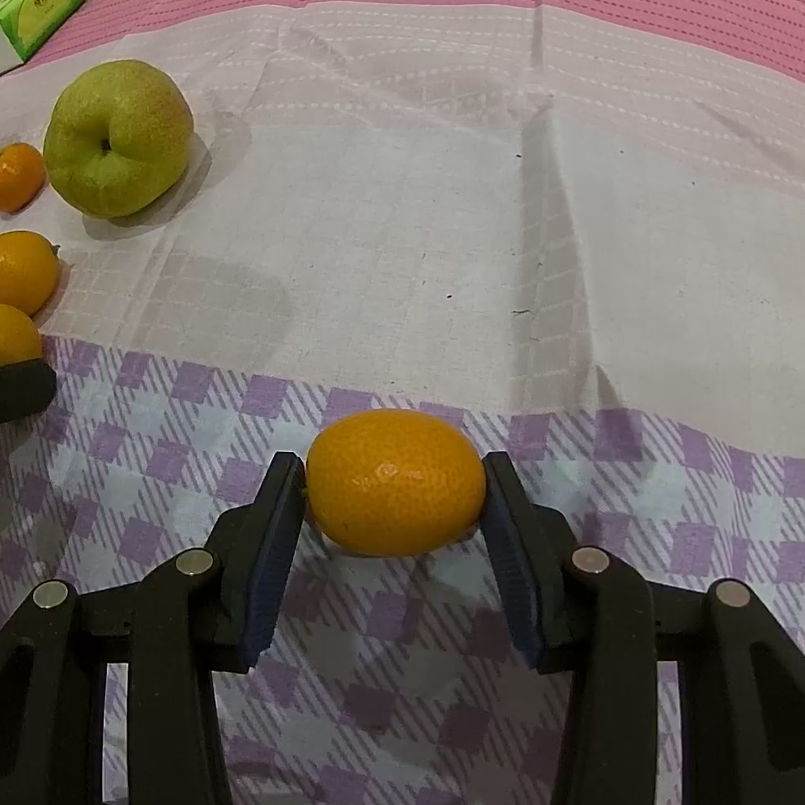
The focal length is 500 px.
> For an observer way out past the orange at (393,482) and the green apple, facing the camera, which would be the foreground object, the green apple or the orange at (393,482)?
the green apple
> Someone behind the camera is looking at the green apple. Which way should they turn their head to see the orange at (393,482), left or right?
right
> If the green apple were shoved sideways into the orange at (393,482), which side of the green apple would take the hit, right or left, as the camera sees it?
right
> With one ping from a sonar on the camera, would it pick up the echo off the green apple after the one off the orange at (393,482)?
yes
